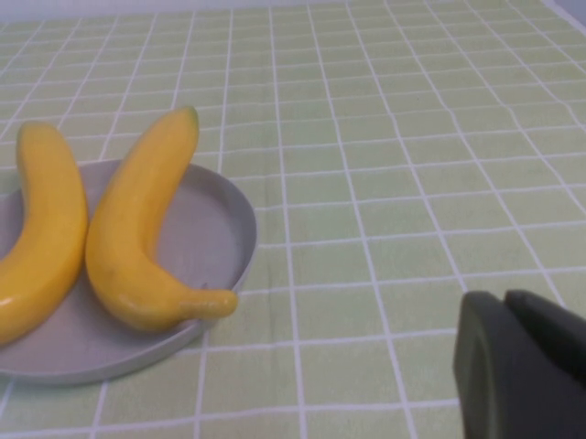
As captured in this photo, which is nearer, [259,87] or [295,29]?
[259,87]

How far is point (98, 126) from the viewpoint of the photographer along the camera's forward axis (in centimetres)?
48.2

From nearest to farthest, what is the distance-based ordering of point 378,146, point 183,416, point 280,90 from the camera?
1. point 183,416
2. point 378,146
3. point 280,90

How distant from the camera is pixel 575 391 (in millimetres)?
79

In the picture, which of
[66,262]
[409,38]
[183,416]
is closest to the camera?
[183,416]

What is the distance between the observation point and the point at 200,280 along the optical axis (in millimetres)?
336

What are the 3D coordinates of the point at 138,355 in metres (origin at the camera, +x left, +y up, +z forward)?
(0.077, -0.063, 0.283)

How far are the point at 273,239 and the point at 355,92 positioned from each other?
21.4 cm

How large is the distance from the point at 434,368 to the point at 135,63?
1.470ft

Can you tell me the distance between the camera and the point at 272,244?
1.177 ft

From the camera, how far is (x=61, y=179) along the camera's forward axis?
1.155 ft

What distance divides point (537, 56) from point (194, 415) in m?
0.49

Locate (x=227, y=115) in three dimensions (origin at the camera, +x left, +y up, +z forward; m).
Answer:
(0.056, 0.102, 0.490)

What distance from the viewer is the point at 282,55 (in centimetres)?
58.2

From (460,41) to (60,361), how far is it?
50.0 centimetres

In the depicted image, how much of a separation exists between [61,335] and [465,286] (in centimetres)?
22.9

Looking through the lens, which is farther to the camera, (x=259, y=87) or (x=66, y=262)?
(x=259, y=87)

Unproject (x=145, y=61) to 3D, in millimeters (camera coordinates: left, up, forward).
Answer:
(152, 177, 582)

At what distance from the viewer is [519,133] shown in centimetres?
44.8

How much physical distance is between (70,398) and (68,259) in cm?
7.7

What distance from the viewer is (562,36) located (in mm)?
590

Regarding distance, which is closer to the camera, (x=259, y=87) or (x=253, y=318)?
(x=253, y=318)

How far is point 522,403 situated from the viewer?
0.07 metres
